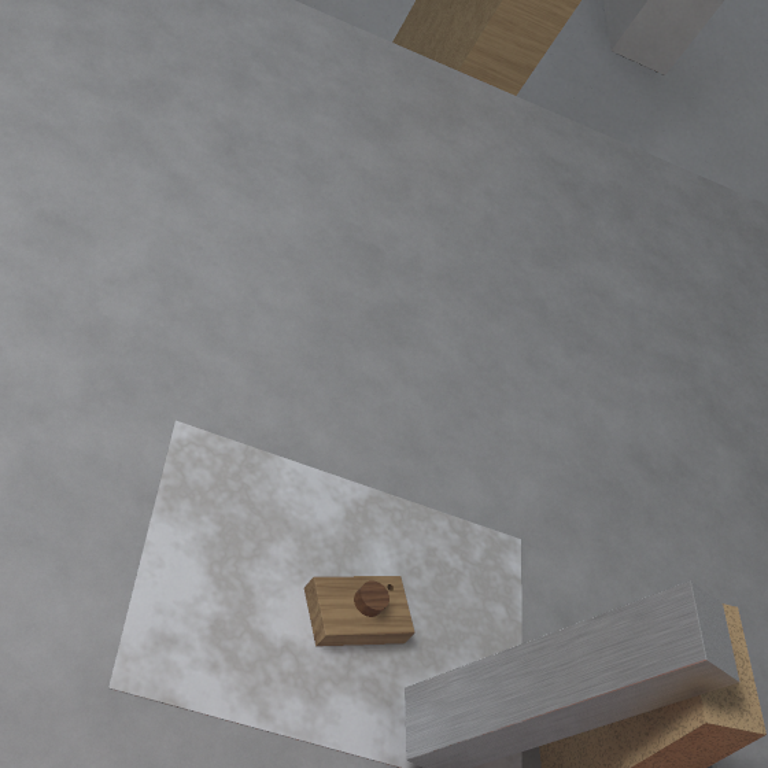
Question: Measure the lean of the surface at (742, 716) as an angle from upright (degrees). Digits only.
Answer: 90

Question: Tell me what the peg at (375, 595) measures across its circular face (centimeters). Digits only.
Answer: 2.4

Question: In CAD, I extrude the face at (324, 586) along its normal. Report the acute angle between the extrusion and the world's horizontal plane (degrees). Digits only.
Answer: 89

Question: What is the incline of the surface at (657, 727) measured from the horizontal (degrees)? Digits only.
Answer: 90

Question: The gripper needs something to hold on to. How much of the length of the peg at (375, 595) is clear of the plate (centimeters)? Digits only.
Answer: 1.2

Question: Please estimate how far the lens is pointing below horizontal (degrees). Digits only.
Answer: 44

